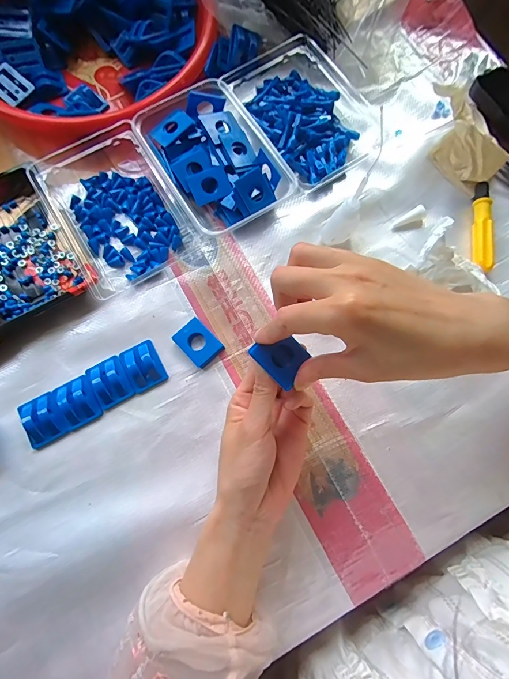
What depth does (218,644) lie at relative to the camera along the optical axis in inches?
9.51

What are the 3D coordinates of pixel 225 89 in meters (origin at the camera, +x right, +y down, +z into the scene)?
(-0.032, -0.273, 0.391)

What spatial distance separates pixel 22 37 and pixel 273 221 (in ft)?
1.197

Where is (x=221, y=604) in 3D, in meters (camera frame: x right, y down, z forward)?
(-0.024, 0.192, 0.261)

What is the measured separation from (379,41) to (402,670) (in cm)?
65.8

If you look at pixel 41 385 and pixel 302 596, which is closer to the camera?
pixel 302 596

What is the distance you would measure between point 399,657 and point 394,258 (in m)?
0.355

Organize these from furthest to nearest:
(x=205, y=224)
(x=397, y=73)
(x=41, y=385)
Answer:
(x=397, y=73), (x=205, y=224), (x=41, y=385)

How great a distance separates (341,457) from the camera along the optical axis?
1.088 feet

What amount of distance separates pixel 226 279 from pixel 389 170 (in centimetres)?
21.9

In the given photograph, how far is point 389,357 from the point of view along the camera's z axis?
219 mm

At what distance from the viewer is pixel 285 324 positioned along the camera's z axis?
0.231 metres

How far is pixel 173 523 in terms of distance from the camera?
0.320 metres

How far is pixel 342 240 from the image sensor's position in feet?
1.274

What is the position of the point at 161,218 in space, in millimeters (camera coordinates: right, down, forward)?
(-100, -130, 383)

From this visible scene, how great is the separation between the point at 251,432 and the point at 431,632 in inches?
8.27

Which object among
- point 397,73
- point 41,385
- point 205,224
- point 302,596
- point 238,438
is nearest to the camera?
point 238,438

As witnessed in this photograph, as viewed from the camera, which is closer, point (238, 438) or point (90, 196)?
point (238, 438)

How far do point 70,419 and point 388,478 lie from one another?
29.9cm

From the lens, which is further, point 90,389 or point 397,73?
point 397,73

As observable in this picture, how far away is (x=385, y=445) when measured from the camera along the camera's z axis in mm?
338

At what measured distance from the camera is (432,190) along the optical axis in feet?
1.317

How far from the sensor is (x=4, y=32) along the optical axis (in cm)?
41.2
